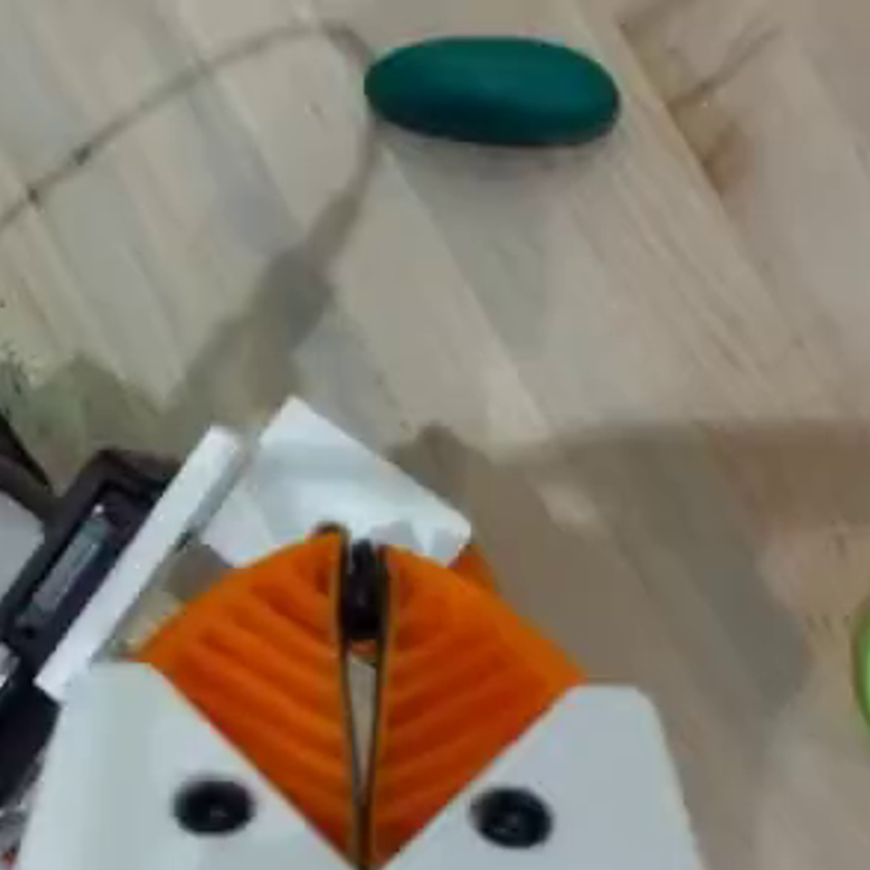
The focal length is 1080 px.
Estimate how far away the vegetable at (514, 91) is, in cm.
37.9
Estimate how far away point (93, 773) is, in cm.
12.0
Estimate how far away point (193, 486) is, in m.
0.236
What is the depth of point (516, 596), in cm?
41.0
